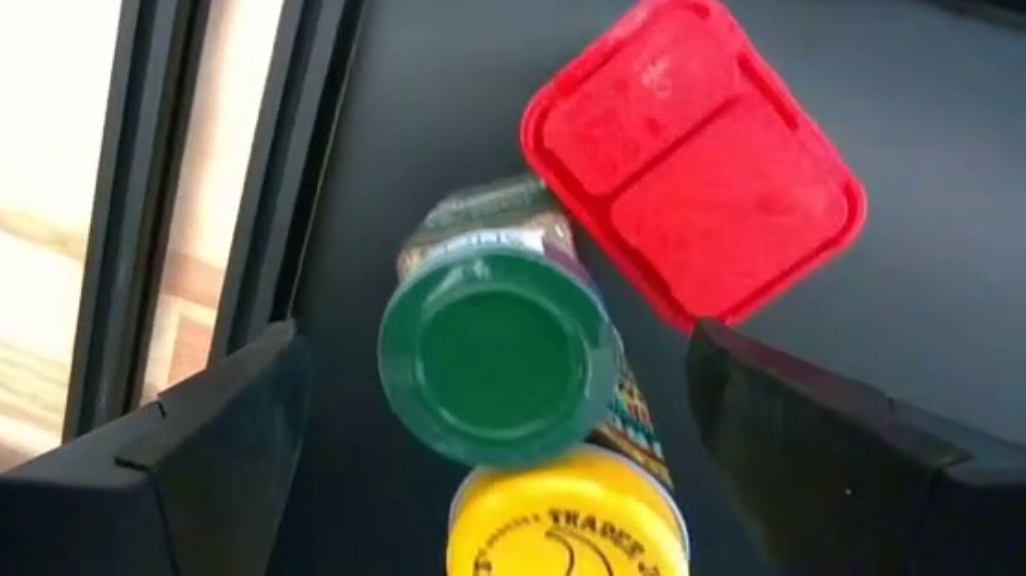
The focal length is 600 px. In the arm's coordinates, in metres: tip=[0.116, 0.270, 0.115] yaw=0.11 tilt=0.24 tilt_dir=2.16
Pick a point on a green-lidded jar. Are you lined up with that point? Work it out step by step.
Green-lidded jar: pixel (495, 351)
Where the gripper would land: (496, 352)
Error right in the picture ≈ -0.001 m
Error up in the picture ≈ 0.000 m
Picture right, in the arm's axes = (cos(yaw), sin(yaw)) = (cos(0.11), sin(0.11)) = (0.994, 0.110)
Picture up, in the arm's axes = (-sin(yaw), cos(yaw)) = (-0.110, 0.994)
Move = error right * picture right + error up * picture up = -0.001 * (0.994, 0.110) + 0.000 * (-0.110, 0.994) = (-0.001, 0.000) m
Target = tip + move = (0.116, 0.270) + (-0.001, 0.000) = (0.115, 0.270) m
Length of the move = sqrt((-0.001)^2 + 0.000^2) = 0.001 m
Lined up (within 0.02 m)? 0.001 < 0.02, so yes
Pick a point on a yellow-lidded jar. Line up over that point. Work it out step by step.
Yellow-lidded jar: pixel (571, 517)
Where the gripper would land: (496, 352)
Error right in the picture ≈ 0.014 m
Error up in the picture ≈ -0.034 m
Picture right, in the arm's axes = (cos(yaw), sin(yaw)) = (cos(0.11), sin(0.11)) = (0.994, 0.110)
Picture up, in the arm's axes = (-sin(yaw), cos(yaw)) = (-0.110, 0.994)
Move = error right * picture right + error up * picture up = 0.014 * (0.994, 0.110) + (-0.034) * (-0.110, 0.994) = (0.018, -0.032) m
Target = tip + move = (0.116, 0.270) + (0.018, -0.032) = (0.134, 0.238) m
Length of the move = sqrt(0.018^2 + (-0.032)^2) = 0.037 m
Lined up before moving (within 0.02 m)? 0.037 >= 0.02, so no
